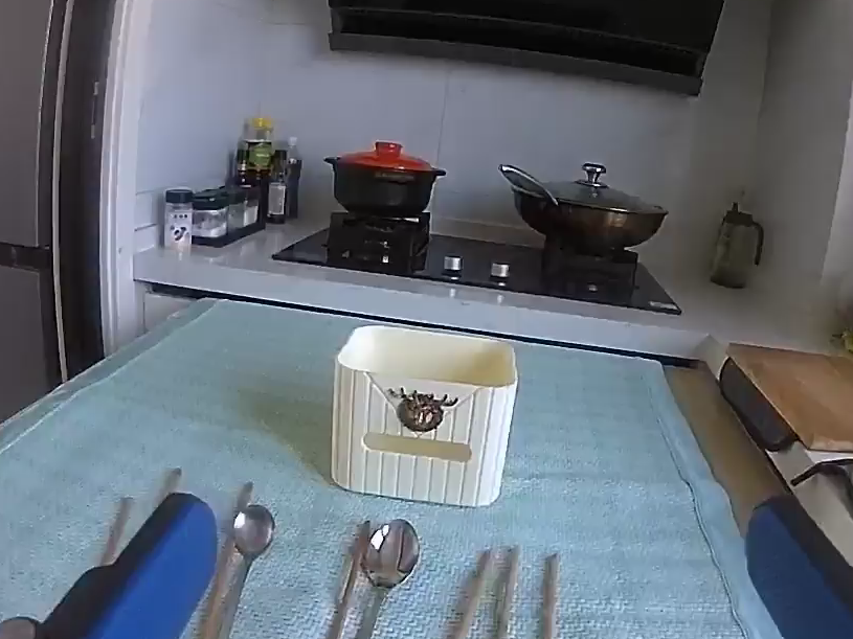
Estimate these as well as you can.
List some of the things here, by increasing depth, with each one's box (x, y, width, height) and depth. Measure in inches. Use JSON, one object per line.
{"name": "white plastic basket", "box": [332, 325, 185, 181], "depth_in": 21.5}
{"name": "black pot with red lid", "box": [326, 141, 119, 75], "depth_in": 48.4}

